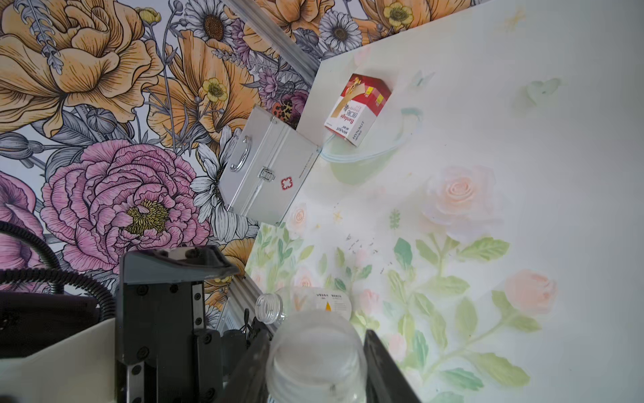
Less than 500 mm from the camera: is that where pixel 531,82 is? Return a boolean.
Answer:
true
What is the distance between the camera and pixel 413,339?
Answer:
347 mm
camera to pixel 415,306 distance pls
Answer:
357 mm
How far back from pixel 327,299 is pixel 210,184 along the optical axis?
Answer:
302 mm
